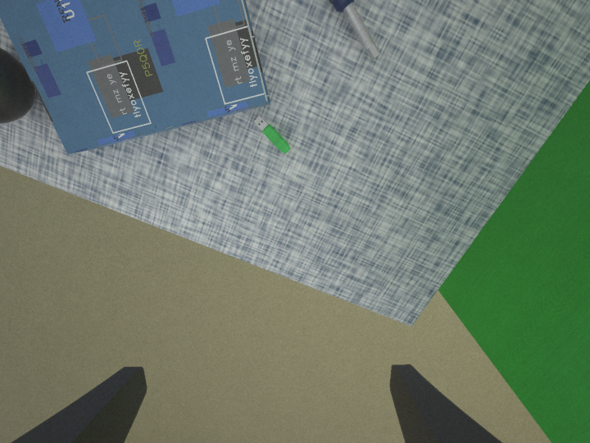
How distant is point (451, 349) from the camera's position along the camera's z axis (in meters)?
1.380

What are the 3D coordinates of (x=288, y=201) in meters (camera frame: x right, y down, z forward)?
(-0.008, -0.022, 0.317)

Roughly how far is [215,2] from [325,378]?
5.170 feet

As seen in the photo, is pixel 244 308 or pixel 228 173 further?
pixel 244 308

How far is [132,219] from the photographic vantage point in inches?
46.79

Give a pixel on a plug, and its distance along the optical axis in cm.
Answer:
(272, 134), 28.1 cm

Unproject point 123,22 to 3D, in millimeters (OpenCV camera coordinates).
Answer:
(-136, -157, 232)

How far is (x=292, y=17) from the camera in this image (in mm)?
258

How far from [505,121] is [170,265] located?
125.4cm

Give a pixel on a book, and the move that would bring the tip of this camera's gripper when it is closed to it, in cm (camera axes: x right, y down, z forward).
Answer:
[135, 64], offset (-12.3, -17.8, 15.0)

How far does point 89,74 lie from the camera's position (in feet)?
0.808

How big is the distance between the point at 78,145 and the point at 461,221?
388 millimetres

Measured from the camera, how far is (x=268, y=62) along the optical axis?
0.271m

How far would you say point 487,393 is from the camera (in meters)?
1.471

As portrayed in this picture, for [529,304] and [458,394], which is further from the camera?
[458,394]

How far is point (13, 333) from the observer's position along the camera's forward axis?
4.648 feet

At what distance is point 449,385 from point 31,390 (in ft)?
7.076

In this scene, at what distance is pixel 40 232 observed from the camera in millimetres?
1221

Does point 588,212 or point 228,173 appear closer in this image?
point 228,173
